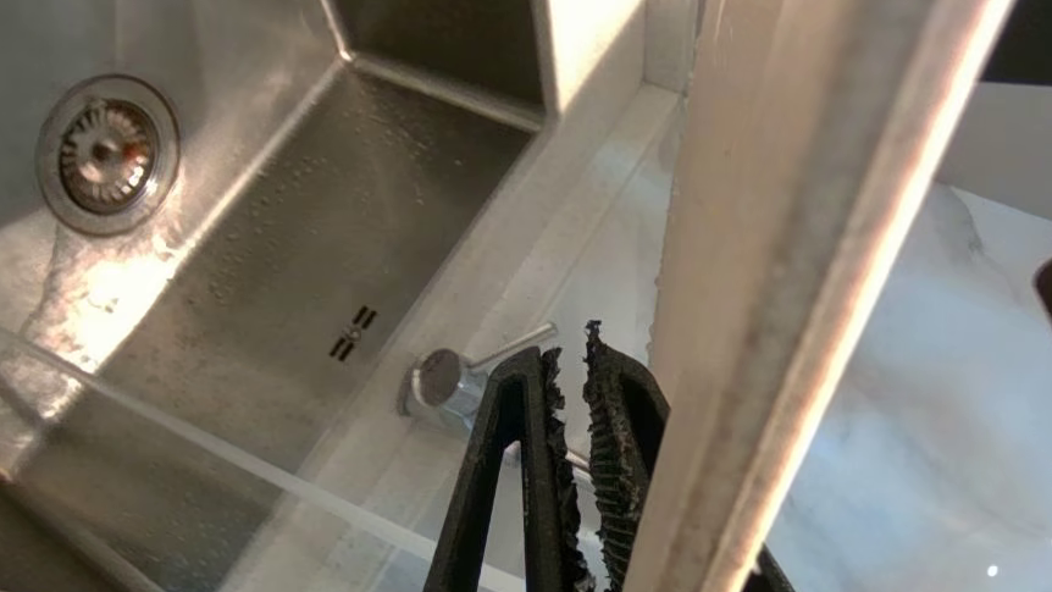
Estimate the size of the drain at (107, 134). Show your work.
Real size ~ 11.2 cm
Edge pixels: (107, 76), (107, 233)
Size in the image = 233 - 76 = 157 px
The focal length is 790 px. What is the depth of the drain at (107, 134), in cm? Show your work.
Depth = focal length * real size / size in the image = 790 * 11.2 / 157 = 56.4 cm
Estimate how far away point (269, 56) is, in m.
0.648
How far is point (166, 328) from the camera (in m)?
0.632
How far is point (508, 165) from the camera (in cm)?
66.9
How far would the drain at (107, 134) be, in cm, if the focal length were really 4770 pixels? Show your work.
Depth = focal length * real size / size in the image = 4770 * 11.2 / 157 = 340.3 cm
